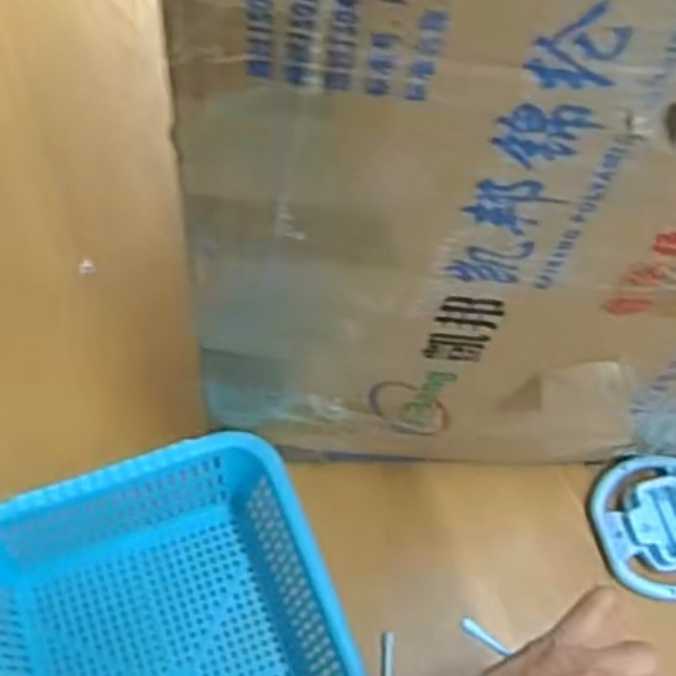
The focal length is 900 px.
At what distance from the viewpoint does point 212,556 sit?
622mm

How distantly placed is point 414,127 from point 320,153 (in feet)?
0.119

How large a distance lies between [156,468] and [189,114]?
299 millimetres

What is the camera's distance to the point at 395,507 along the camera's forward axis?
64.0 cm

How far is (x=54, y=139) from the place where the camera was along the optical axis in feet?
2.620

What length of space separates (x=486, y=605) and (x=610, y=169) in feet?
1.257

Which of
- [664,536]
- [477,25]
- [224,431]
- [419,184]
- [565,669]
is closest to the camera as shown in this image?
[477,25]

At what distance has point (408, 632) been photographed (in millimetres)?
607

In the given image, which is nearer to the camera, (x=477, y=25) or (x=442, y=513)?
(x=477, y=25)

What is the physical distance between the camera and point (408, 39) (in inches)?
11.22

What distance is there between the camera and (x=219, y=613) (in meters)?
0.607

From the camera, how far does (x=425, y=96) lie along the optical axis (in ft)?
1.010

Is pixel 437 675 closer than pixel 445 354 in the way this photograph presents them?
No

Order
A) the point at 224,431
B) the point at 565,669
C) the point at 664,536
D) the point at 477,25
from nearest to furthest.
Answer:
the point at 477,25 → the point at 565,669 → the point at 224,431 → the point at 664,536

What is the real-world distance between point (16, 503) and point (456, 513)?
1.008 feet

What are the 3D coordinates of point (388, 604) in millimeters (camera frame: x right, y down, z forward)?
(35, 187, 616)

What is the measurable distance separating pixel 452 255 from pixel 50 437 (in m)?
0.400

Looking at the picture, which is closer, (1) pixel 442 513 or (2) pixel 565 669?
(2) pixel 565 669

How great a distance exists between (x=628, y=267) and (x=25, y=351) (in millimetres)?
476

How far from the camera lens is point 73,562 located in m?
0.595

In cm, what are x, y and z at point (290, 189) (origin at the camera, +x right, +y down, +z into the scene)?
(-1.9, -5.7, 35.7)

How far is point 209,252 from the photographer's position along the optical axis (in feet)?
1.327

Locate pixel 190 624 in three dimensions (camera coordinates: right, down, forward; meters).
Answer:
(-0.102, 0.197, 0.601)
